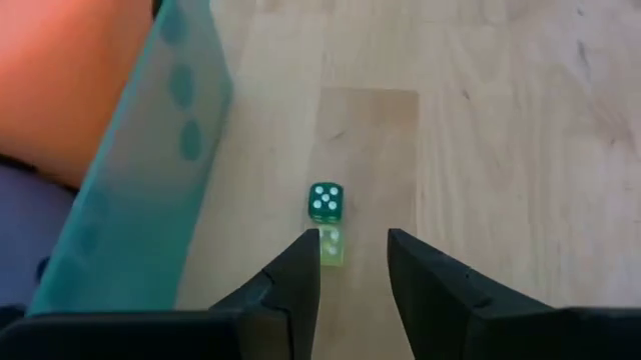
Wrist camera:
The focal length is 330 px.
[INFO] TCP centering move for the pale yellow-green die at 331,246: Left 0.01 m, down 0.01 m.
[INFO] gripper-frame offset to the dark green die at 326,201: Left 0.01 m, up 0.00 m, forward 0.02 m.
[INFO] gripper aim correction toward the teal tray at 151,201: Left 0.07 m, up 0.01 m.
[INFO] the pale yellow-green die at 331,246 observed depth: 0.13 m.
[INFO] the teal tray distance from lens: 0.10 m.
